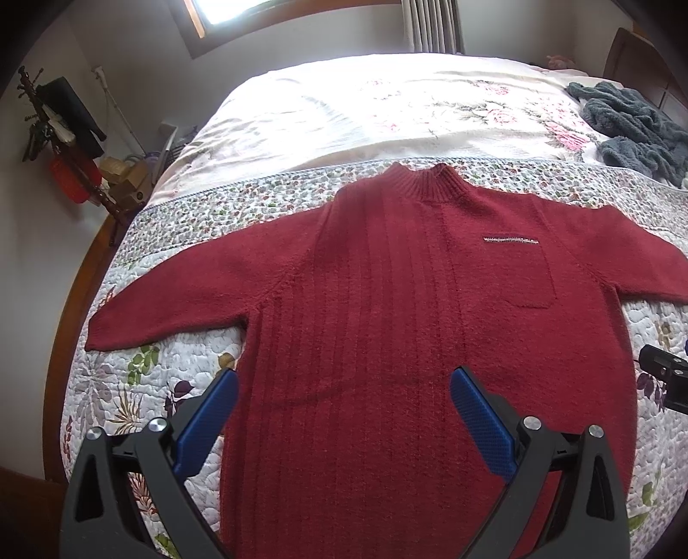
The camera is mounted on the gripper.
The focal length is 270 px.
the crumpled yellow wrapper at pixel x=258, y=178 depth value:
no crumpled yellow wrapper visible
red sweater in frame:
Y
